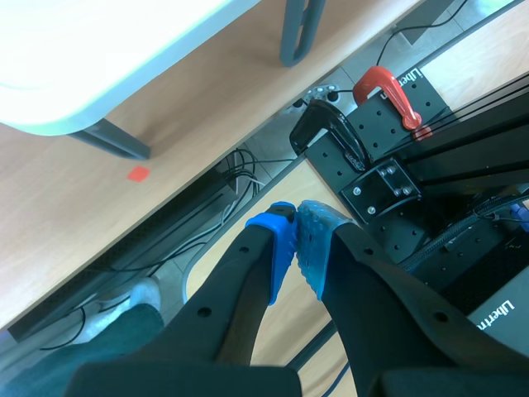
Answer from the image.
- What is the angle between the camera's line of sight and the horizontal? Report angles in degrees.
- 86 degrees
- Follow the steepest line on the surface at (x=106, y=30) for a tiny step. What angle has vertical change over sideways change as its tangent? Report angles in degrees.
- 5 degrees
